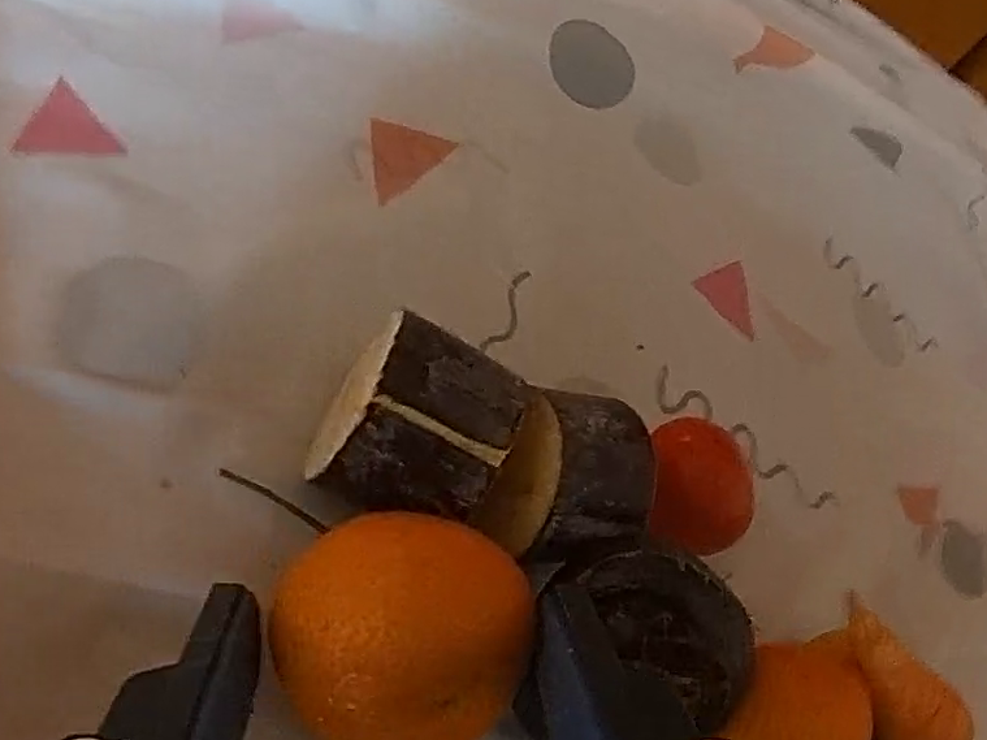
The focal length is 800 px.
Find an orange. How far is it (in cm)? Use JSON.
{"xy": [402, 624], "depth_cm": 10.7}
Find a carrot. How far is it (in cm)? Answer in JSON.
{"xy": [922, 718], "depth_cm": 13.2}
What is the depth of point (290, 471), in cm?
14.6
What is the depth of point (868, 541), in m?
0.198
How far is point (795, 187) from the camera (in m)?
0.257
